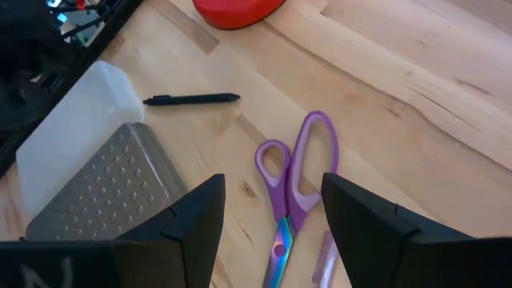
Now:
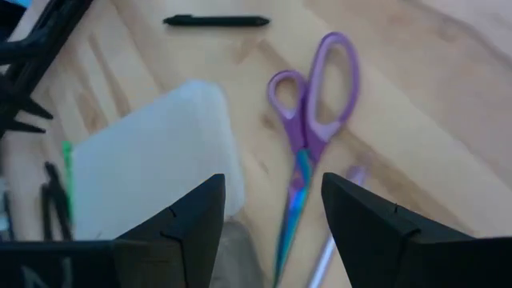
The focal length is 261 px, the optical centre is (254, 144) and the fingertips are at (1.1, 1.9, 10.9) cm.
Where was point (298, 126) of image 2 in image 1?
[281, 194]
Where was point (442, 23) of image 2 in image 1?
[392, 103]
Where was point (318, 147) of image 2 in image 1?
[299, 217]
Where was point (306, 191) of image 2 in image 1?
[286, 257]
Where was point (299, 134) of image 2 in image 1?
[282, 203]
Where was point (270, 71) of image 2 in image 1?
[249, 142]
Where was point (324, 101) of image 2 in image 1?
[304, 172]
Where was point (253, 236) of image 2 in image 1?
out of view
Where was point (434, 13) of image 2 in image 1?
[385, 95]
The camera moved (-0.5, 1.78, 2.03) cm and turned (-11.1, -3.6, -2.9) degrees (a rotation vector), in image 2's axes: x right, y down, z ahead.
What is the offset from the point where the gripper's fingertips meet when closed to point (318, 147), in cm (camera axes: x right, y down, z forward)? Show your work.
Same point in image 1: (299, 217)
Lens distortion: small
Corrected for the turn = (299, 217) rotated by (11.1, 3.6, 2.9) degrees = (312, 168)
Parallax in y = 168 - 147 = 21 px
Pixels from centre = 168 - 144 = 24 px
Depth = (focal length * move down - pixels from centre * move ahead) / parallax = (261 * 1.78 - 24 * 2.03) / 21 = (464.58 - 48.72) / 21 = 415.86 / 21 = 19.8 cm
Right of the camera = (x - centre x) * depth / focal length = (318 - 254) * 19.8 / 261 = 4.9 cm
Down from the camera = (y - centre y) * depth / focal length = (147 - 144) * 19.8 / 261 = 0.2 cm
Offset = (right, down, depth) - fingertips = (4.9, 0.2, 19.8) - (1.1, 1.9, 10.9) = (3.8, -1.7, 8.9) cm
Between the fingers? no
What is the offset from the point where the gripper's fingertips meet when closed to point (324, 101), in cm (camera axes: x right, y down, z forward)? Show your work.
Same point in image 1: (304, 172)
Lens distortion: small
Corrected for the turn = (304, 172) rotated by (11.1, 3.6, 2.9) degrees = (321, 124)
Parallax in y = 124 - 101 = 23 px
Pixels from centre = 124 - 144 = -20 px
Depth = (focal length * move down - pixels from centre * move ahead) / parallax = (261 * 1.78 - (-20) * 2.03) / 23 = (464.58 - (-40.6)) / 23 = 505.18 / 23 = 22.0 cm
Right of the camera = (x - centre x) * depth / focal length = (324 - 254) * 22.0 / 261 = 5.9 cm
Down from the camera = (y - centre y) * depth / focal length = (101 - 144) * 22.0 / 261 = -3.6 cm
Offset = (right, down, depth) - fingertips = (5.9, -3.6, 22.0) - (1.1, 1.9, 10.9) = (4.8, -5.5, 11.1) cm
Between the fingers? no
